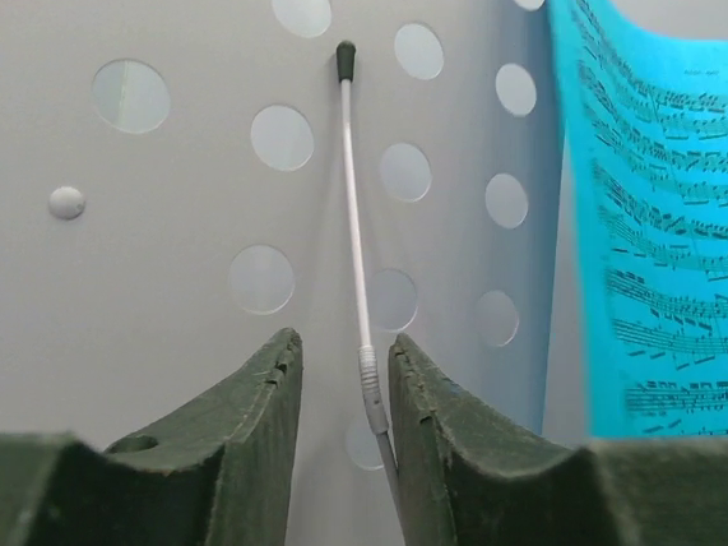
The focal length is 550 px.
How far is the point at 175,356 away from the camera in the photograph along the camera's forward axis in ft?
0.479

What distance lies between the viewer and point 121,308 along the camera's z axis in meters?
0.141

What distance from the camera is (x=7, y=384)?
12.7 centimetres

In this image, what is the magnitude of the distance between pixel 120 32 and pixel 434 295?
0.400 ft

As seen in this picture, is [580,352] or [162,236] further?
[580,352]

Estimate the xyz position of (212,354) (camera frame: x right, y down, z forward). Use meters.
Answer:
(-0.042, 0.022, 0.150)

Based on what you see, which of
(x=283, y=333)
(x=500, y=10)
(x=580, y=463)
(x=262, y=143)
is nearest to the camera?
(x=580, y=463)

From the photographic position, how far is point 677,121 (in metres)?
0.256

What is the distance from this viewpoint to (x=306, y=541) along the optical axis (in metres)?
0.156

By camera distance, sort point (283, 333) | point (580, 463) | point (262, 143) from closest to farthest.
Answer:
1. point (580, 463)
2. point (283, 333)
3. point (262, 143)

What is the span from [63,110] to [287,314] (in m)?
0.081

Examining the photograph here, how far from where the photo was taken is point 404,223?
0.601ft

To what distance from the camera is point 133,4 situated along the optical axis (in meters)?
0.153

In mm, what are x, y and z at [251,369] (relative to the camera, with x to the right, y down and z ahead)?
(-23, 19, 111)

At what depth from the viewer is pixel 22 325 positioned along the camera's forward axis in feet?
0.427

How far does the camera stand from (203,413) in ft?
0.288

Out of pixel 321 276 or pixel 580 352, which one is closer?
pixel 321 276

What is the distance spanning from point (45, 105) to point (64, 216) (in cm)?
3.0

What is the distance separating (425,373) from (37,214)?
4.05 inches

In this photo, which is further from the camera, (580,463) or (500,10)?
(500,10)

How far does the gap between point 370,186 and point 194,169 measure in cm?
5.6

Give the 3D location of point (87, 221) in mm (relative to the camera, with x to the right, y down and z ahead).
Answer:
(-71, -13, 140)

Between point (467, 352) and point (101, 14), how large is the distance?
15.0 cm
